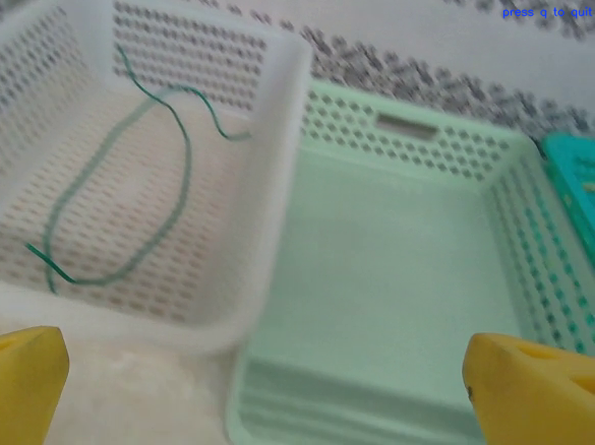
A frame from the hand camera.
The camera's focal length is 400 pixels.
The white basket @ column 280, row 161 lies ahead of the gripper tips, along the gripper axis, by 19.9 cm.
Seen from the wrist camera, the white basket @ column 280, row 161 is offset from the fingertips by 1.0 cm right.
